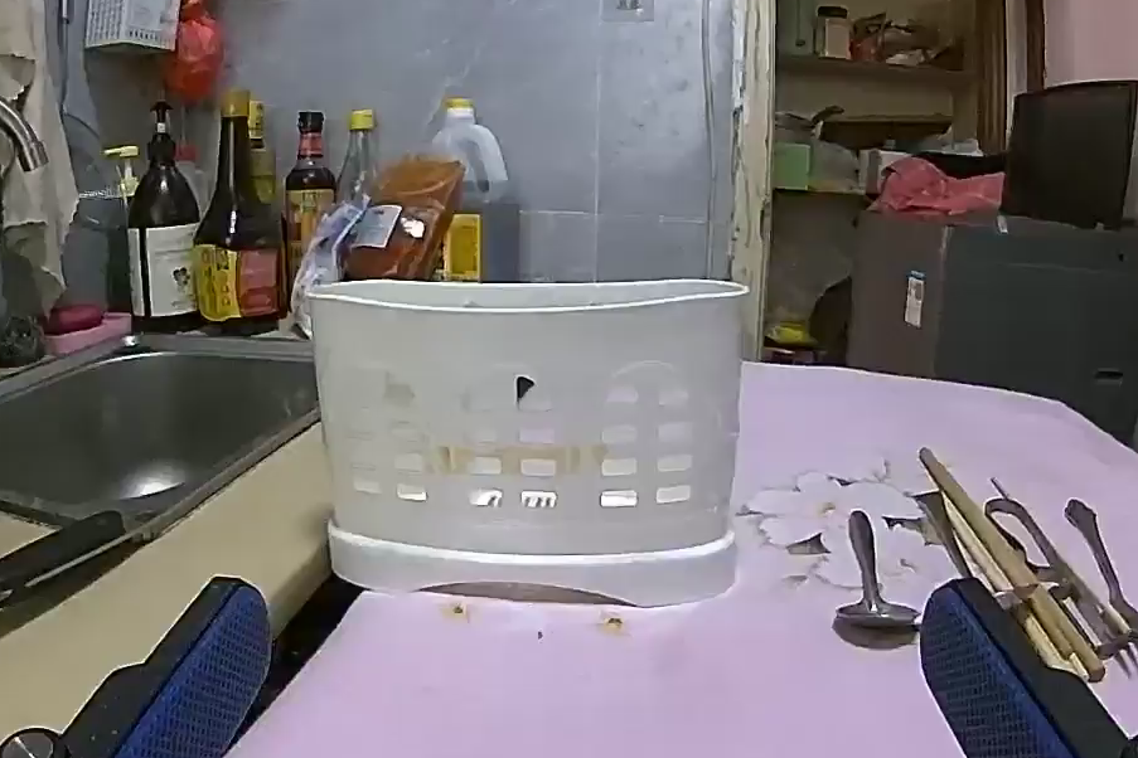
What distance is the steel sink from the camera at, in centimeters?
69.8
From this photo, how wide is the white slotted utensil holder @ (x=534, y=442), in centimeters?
17.5
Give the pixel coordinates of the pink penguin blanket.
No pink penguin blanket in this image.
